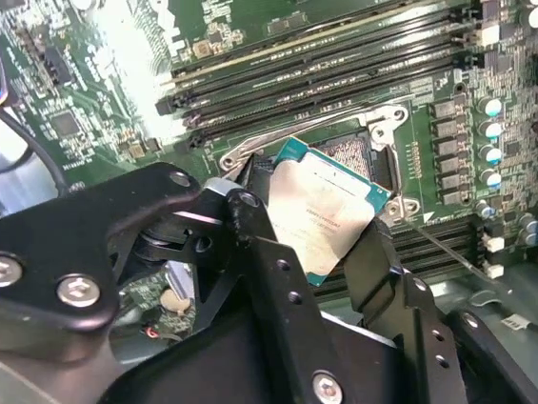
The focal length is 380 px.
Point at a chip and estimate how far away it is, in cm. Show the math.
Pixel: (65, 124)
Edges: (61, 114), (69, 136)
Apparent size = √((69 - 61)² + (136 - 114)²) = 23 px
True size ≈ 1.2 cm
Distance from the camera = focal length · true size / apparent size = 380 · 1.2 / 23 = 19.8 cm
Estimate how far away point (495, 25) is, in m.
0.162
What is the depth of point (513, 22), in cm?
17.6
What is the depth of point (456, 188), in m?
0.217
